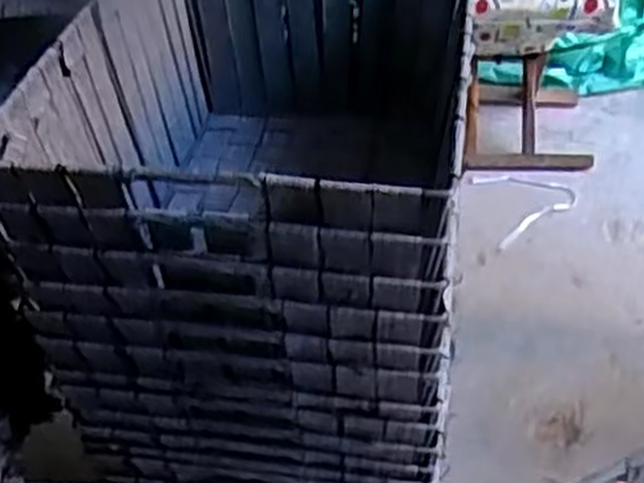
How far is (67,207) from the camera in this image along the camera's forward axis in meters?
0.462

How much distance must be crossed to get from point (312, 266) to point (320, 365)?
8.3cm

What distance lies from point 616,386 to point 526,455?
157mm

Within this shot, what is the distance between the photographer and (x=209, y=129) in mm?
808

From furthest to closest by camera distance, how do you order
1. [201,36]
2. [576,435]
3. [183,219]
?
[576,435]
[201,36]
[183,219]

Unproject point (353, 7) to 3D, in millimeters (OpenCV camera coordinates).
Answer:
(28, -205, 766)

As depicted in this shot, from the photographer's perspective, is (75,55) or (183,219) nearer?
(183,219)

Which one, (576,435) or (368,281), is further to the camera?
(576,435)

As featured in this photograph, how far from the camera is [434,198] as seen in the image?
421mm

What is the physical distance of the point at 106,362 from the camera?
0.551 meters

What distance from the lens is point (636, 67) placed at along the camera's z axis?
1.669m

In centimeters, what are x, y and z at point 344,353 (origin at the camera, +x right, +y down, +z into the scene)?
(1.3, 6.5, 50.6)

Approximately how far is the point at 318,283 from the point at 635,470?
20.40 inches

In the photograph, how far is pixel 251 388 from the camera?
1.804ft

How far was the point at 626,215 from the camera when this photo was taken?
4.616ft

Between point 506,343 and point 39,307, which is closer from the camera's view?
point 39,307

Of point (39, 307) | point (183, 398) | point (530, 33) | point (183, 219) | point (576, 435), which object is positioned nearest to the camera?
point (183, 219)

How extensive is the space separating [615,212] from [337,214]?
1.076 meters

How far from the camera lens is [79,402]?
1.907 ft

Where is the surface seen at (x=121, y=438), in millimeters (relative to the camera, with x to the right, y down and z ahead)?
(-142, 140, 612)

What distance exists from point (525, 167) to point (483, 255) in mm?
216

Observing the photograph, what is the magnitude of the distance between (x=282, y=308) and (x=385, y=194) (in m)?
0.100

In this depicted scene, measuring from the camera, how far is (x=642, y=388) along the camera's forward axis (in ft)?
3.755
